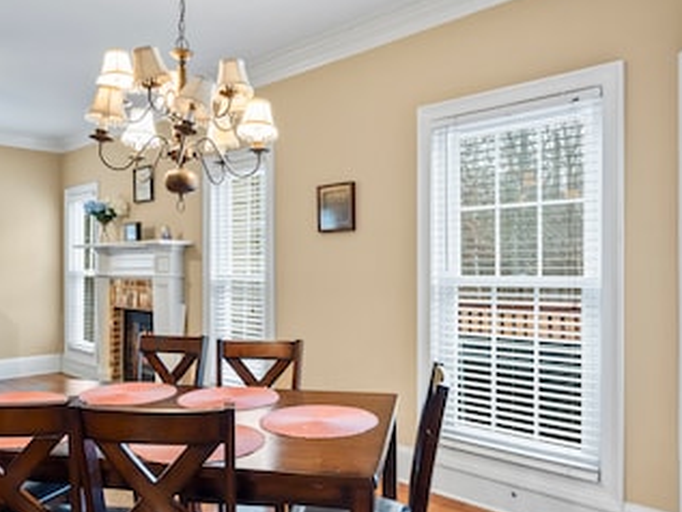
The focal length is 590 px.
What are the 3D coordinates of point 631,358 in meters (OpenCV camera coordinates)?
(1.23, 0.44, 2.58)

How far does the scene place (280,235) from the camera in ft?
13.0

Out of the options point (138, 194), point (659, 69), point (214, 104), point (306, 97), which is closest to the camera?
point (214, 104)

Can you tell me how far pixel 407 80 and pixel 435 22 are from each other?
0.32 m

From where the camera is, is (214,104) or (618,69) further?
(618,69)

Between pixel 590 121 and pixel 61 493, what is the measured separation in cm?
263

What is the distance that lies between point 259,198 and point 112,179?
2.43m

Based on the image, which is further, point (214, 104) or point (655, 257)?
point (655, 257)

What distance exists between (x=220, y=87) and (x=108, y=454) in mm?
1271

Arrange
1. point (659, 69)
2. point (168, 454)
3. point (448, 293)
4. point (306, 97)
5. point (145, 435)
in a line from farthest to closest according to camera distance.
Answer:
point (306, 97), point (448, 293), point (659, 69), point (168, 454), point (145, 435)

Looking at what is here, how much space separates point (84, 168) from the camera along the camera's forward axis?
620 cm

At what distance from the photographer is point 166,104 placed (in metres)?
2.09

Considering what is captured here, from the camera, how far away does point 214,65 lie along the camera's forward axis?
13.9 ft

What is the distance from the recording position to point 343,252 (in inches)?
142

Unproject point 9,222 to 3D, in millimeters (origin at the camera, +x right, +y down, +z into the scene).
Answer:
(-3606, -358, 6135)

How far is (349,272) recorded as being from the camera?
357 cm

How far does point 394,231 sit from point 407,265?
0.70ft

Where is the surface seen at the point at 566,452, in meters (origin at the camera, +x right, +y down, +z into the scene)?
(1.03, 0.91, 2.75)

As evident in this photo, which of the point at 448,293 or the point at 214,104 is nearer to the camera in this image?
the point at 214,104

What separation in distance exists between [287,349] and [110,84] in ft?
4.33

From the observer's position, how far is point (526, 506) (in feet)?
9.37

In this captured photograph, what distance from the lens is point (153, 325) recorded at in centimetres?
497

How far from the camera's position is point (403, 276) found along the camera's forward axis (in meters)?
3.31
